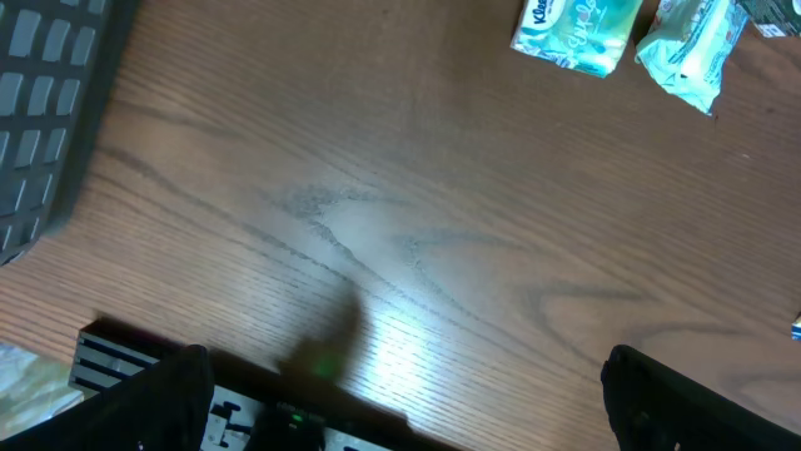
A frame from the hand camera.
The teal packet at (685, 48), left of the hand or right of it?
Right.
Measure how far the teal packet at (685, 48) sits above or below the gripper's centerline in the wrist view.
61 mm up.
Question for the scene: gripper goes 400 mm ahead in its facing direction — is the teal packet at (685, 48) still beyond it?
No.
